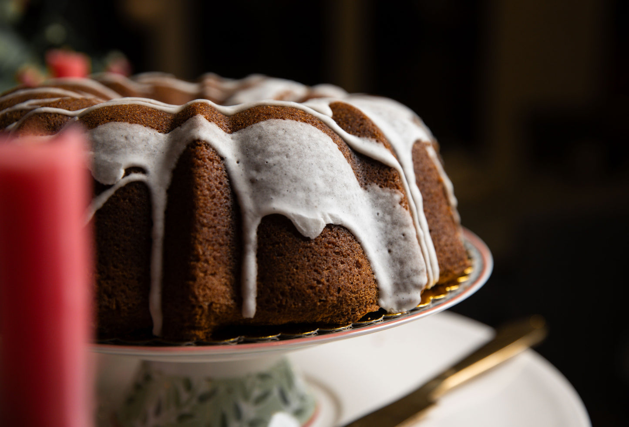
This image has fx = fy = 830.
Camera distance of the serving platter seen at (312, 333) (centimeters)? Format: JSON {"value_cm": 43.8}
